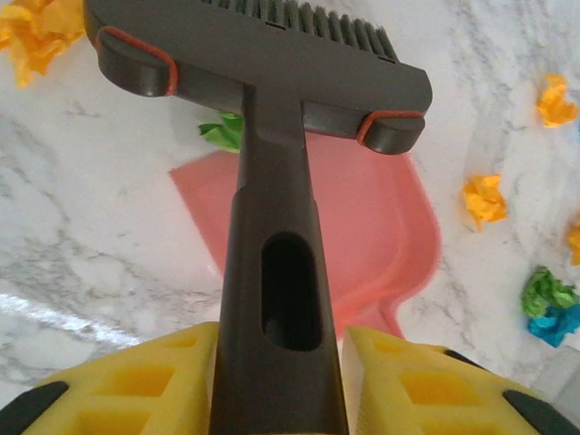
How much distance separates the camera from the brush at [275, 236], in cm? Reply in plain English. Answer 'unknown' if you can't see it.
Seen from the camera, the brush at [275, 236] lies at a depth of 9.8cm.
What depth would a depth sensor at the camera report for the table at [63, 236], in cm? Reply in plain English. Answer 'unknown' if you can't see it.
The camera's distance to the table at [63, 236] comes out to 20.3cm.
